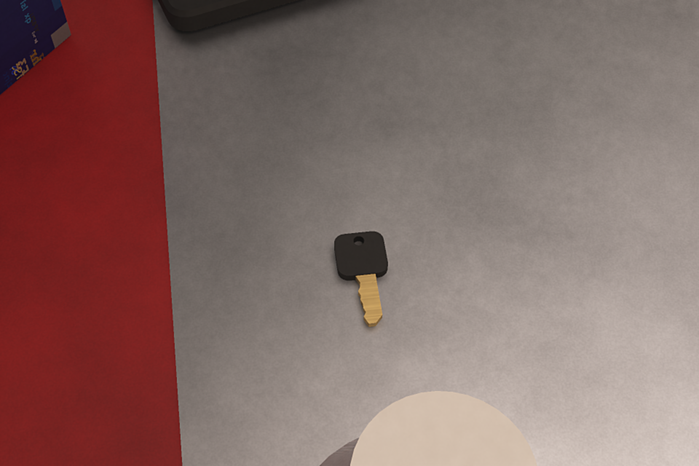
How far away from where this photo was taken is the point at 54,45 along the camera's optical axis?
0.405 m

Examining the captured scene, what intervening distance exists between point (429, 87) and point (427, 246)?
0.080 meters

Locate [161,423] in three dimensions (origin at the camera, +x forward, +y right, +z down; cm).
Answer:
(30.9, -6.1, 6.2)

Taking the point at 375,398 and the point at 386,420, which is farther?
the point at 375,398

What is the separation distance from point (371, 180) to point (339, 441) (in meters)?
0.107

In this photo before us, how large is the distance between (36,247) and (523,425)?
0.605 feet

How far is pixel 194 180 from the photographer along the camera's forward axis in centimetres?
36.6

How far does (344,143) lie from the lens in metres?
0.377

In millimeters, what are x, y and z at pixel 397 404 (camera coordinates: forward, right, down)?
(157, 8, 28)

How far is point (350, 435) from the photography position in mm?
307

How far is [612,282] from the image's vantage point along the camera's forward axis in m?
0.341

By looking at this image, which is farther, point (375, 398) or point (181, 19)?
point (181, 19)

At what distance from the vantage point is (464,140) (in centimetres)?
37.9

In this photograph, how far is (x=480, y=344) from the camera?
32.6 centimetres

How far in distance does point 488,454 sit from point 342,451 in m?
0.049

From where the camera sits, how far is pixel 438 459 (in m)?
0.152

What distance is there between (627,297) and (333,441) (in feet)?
0.385

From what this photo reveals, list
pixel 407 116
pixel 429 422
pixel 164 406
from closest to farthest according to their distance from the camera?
1. pixel 429 422
2. pixel 164 406
3. pixel 407 116

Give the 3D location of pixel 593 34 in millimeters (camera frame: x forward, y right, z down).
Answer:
(414, 106, -86)

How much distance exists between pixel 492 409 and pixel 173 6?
0.295 metres

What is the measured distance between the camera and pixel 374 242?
0.346 metres

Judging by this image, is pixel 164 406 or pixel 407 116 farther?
pixel 407 116

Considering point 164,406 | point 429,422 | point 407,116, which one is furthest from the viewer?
point 407,116
